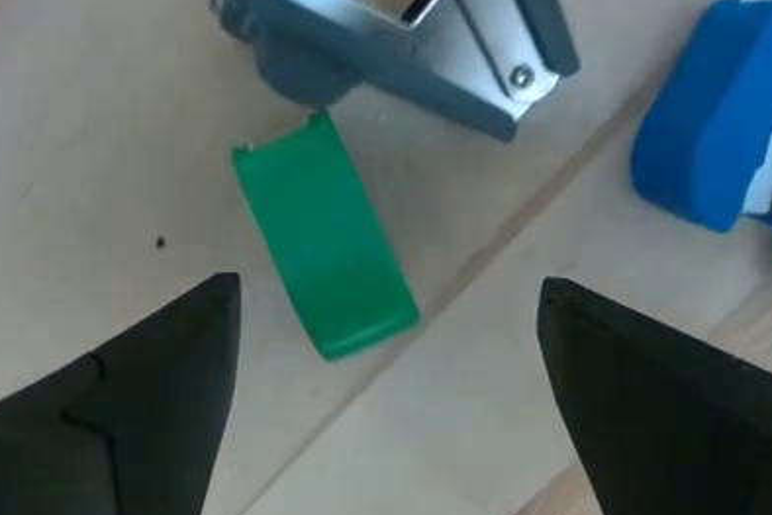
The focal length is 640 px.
> If you edit the photo so the blue stapler and the small green block at [312, 208] trade places, would the small green block at [312, 208] then be on the left or right of the blue stapler? Format: JSON
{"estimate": "right"}
> Tracing a straight line with your finger from the blue stapler toward the small green block at [312, 208], do you move right or left? Format: JSON
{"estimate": "left"}
> Suppose you tipped the photo onto its side so its top edge faced right. Which of the small green block at [312, 208] or the grey-jawed stapler remover would sit nearer the left edge? Format: JSON
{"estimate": "the small green block"}
